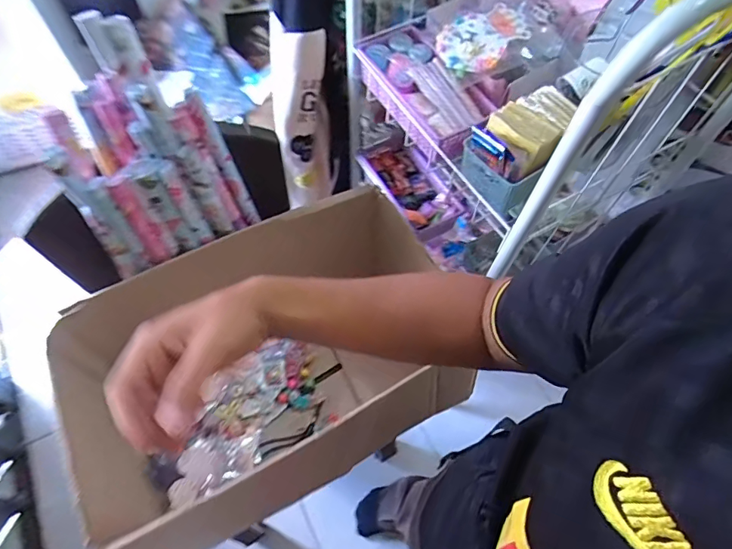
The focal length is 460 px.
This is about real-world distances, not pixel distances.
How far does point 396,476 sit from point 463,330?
3.271 ft

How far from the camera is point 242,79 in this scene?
1900mm

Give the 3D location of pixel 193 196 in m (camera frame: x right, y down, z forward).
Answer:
(-0.254, -0.115, 0.677)

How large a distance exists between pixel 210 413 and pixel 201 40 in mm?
1614

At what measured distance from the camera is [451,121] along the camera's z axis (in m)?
0.703

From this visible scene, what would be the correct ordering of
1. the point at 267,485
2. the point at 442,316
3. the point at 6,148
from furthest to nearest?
the point at 6,148 → the point at 267,485 → the point at 442,316

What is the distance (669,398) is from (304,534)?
1.243m

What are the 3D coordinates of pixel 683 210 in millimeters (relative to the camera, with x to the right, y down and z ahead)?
(139, -28, 199)

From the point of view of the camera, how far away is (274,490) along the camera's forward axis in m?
0.681

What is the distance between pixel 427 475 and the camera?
127.9 cm

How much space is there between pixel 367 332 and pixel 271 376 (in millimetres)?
539

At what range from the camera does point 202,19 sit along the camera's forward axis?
186.2cm

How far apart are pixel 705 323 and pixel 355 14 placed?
0.702 metres

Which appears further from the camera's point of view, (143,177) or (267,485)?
(267,485)

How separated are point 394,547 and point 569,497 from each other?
1138mm

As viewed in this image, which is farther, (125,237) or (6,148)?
(6,148)

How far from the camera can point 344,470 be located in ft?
2.347

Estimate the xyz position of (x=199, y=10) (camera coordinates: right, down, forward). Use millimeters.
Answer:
(-683, -1083, 1872)

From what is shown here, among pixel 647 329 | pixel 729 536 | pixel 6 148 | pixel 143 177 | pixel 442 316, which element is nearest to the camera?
pixel 729 536

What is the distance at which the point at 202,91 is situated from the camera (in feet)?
6.089

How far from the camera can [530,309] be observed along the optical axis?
1.023 feet

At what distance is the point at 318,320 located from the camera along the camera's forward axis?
0.408m

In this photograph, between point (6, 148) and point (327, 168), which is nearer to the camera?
point (327, 168)
